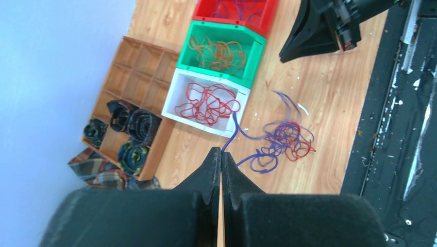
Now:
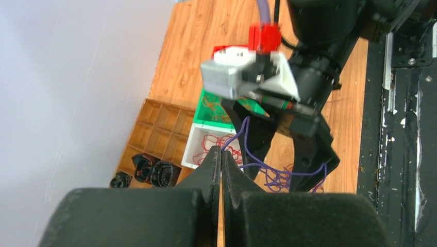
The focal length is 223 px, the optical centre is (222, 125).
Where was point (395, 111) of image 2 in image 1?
[409, 71]
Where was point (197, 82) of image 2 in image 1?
[184, 20]
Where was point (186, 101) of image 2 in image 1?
[171, 43]
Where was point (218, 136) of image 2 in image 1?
[204, 85]
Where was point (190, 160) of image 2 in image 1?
[172, 110]
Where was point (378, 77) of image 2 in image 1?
[398, 28]
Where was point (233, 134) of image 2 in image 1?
[222, 83]
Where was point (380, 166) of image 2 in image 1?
[380, 131]
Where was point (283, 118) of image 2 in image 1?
moved
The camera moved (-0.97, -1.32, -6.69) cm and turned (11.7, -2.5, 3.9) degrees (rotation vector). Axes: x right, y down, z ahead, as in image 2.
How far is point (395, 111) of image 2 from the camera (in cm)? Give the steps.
Match in image 1: (409, 71)
Lens distortion: small
Corrected for the turn = (409, 71) rotated by (-11.7, 2.5, -3.9) degrees = (417, 104)
Disparity in x = 417 - 395 = 22 px
Pixels from centre = 417 - 222 = 195 px
Depth = (focal length * move right - pixels from centre * move ahead) / disparity = (223 * (-0.97) - 195 * (-6.69)) / 22 = (-216.31 - (-1304.55)) / 22 = 1088.24 / 22 = 49.5 cm
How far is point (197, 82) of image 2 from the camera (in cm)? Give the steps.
Match in image 1: (184, 20)
Lens distortion: small
Corrected for the turn = (184, 20) rotated by (-11.7, 2.5, -3.9) degrees = (191, 74)
Disparity in y = 74 - 82 = -8 px, too small to triangulate
Estimated depth: about 76.0 cm
